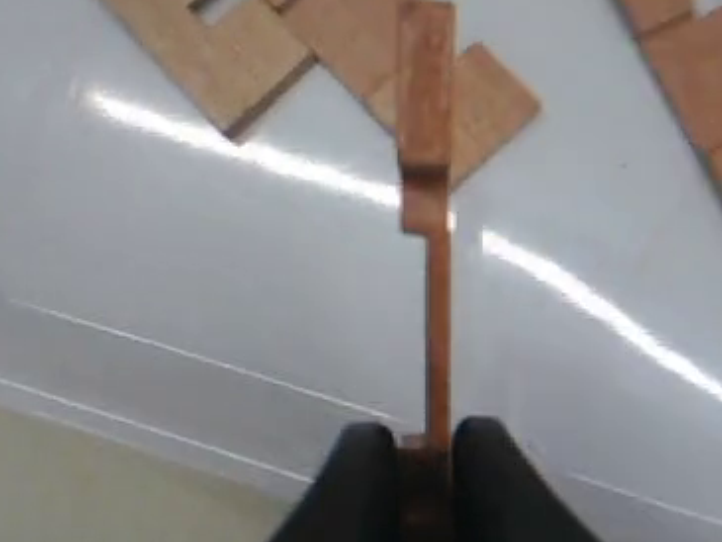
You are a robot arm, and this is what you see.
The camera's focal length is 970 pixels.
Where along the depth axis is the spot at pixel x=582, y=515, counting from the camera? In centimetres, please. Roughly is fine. 18 centimetres.
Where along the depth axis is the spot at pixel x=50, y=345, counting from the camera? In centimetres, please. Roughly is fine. 20 centimetres.
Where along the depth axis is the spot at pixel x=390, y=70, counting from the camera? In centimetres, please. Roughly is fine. 20 centimetres.
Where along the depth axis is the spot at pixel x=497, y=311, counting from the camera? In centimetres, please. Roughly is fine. 19 centimetres.
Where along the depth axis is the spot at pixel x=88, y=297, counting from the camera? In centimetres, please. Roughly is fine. 20 centimetres.
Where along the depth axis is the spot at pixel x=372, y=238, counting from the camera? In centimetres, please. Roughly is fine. 20 centimetres.
